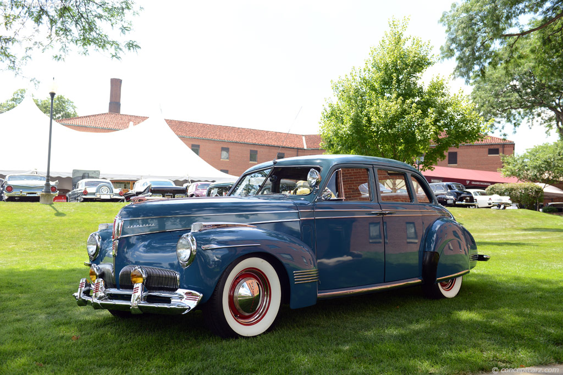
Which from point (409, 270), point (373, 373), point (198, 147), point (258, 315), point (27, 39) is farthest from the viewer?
point (198, 147)

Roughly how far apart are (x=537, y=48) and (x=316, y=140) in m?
49.5

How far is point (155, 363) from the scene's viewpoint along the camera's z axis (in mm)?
3348

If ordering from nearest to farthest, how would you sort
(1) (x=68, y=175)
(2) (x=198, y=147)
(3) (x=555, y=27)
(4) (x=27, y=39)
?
(4) (x=27, y=39) → (3) (x=555, y=27) → (1) (x=68, y=175) → (2) (x=198, y=147)

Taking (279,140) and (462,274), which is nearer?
(462,274)

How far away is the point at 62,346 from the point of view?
12.3 feet

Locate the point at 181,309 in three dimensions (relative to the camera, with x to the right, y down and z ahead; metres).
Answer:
(-0.81, 0.99, 3.59)

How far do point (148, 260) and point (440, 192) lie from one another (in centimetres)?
3141

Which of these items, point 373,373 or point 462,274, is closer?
point 373,373

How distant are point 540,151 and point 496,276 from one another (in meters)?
44.9

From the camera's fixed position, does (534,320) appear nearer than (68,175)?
Yes

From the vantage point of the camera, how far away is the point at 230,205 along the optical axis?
4309mm

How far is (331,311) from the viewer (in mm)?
5160

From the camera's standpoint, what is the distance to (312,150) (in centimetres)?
6094

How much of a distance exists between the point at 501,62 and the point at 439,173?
35917 millimetres

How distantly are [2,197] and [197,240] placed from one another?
850 inches

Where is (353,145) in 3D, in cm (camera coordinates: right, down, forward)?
(326, -192, 2027)

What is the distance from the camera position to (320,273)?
4.48m

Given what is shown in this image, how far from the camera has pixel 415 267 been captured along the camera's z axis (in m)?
5.47

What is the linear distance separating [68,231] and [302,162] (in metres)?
12.2

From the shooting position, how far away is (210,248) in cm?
376

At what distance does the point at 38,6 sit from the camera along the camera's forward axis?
940 centimetres

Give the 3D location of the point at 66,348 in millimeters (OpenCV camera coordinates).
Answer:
(-1774, 1331, 3688)
